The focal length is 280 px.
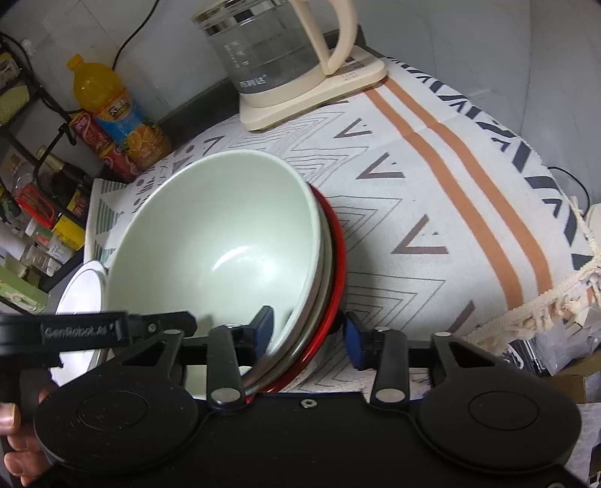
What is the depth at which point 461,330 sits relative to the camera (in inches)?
6.97

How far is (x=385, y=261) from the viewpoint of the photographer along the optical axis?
221mm

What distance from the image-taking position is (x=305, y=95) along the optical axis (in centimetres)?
34.8

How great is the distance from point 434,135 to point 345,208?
130mm

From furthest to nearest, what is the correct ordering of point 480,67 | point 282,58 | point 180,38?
point 480,67 > point 180,38 > point 282,58

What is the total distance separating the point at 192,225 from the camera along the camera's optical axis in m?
0.186

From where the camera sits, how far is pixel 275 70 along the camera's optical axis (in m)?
0.311

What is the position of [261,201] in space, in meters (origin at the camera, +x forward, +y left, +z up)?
(0.171, 0.030, 0.028)

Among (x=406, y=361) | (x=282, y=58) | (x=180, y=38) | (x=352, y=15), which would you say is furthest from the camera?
(x=180, y=38)

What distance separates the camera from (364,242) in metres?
0.236

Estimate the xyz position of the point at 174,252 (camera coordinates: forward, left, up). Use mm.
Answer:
(185, 97, -4)

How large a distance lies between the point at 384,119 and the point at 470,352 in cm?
30.2

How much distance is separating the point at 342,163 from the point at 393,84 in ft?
0.561

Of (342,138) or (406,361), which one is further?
(342,138)

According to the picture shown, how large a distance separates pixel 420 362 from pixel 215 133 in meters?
0.459

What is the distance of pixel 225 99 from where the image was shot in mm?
474

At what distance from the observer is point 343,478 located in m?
0.035

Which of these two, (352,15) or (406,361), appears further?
(352,15)

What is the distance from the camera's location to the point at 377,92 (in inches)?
13.39

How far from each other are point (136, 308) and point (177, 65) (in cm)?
48.6

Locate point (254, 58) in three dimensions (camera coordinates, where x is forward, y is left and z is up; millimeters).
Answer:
(294, 69, 242)

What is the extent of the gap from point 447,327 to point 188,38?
585 millimetres
